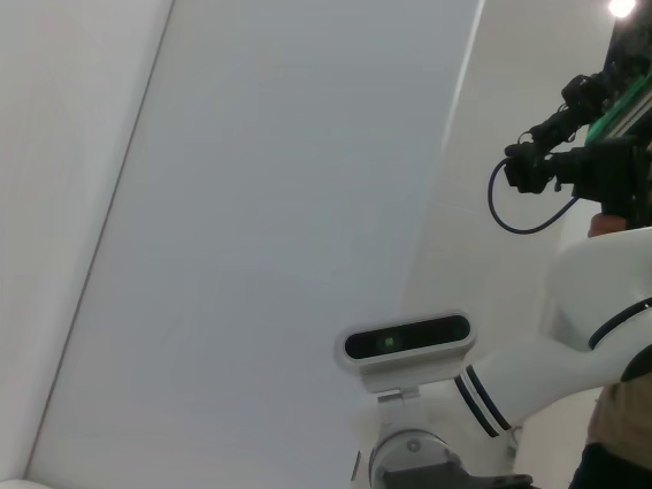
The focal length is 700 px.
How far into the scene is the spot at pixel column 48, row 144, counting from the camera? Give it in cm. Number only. 69.5
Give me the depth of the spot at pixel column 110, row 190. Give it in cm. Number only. 84.2
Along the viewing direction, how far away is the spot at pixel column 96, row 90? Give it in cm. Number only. 75.3
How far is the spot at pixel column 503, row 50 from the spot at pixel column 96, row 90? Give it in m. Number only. 1.351
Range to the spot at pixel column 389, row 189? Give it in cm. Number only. 84.9
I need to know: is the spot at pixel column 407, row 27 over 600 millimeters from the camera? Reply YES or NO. YES.
